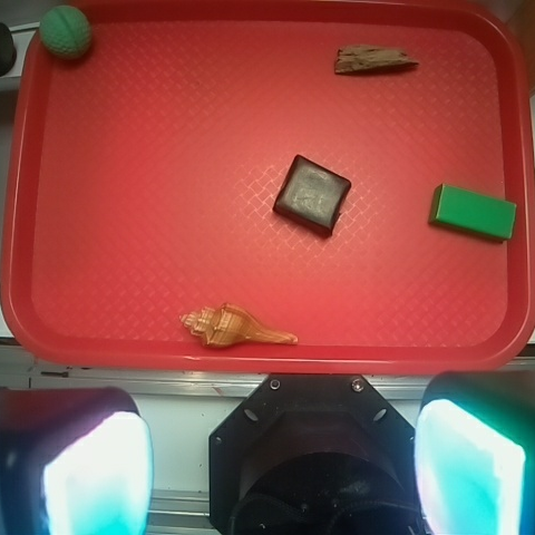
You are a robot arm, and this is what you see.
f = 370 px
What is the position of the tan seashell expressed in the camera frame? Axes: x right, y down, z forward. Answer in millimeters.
(-28, 37, 260)
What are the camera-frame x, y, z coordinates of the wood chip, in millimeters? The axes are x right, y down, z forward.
(85, -174, 290)
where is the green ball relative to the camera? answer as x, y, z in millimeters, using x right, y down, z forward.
(-169, -202, 285)
